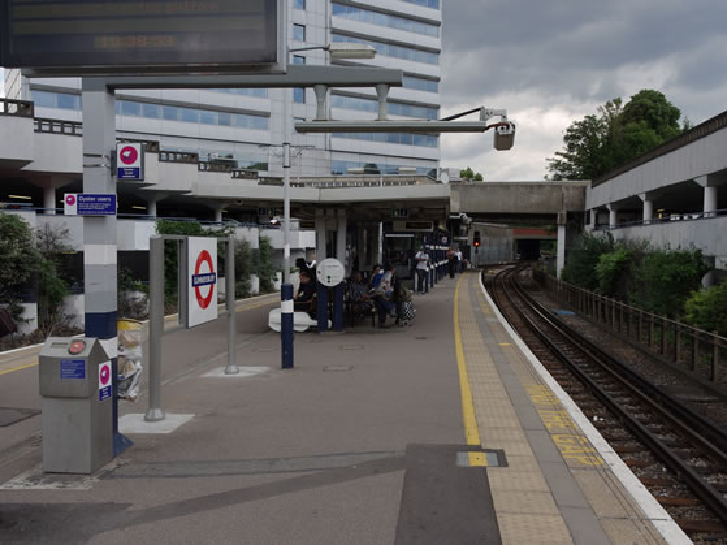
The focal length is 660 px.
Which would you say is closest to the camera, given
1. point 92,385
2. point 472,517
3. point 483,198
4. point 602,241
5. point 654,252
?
point 472,517

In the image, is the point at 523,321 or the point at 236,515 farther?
the point at 523,321

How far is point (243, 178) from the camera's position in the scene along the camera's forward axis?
32.4 meters

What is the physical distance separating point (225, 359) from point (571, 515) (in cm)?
837

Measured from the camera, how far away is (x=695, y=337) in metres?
12.3

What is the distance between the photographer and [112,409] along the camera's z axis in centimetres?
627

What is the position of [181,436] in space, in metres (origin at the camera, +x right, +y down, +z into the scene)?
(-1.96, 1.76, 7.08)

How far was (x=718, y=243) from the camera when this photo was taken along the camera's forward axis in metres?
16.7

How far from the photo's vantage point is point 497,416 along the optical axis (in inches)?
307

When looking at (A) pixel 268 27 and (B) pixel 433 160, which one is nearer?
(A) pixel 268 27

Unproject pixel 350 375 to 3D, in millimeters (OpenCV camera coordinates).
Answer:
(-209, 1652, 10572)

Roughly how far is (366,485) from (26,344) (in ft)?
36.9

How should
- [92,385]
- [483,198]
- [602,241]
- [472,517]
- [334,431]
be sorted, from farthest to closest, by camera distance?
[483,198] > [602,241] > [334,431] > [92,385] > [472,517]

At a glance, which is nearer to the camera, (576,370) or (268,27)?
(268,27)

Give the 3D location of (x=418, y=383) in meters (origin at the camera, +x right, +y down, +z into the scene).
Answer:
(0.83, 1.67, 9.92)

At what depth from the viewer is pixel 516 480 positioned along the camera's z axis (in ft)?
18.4

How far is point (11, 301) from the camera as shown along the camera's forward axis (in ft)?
47.2

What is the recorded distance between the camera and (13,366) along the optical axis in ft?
36.7

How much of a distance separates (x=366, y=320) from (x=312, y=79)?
11.7m

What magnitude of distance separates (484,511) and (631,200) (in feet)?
94.2

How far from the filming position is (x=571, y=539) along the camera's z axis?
448 centimetres

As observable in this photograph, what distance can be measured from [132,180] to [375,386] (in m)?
4.73

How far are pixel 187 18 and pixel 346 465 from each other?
4010mm
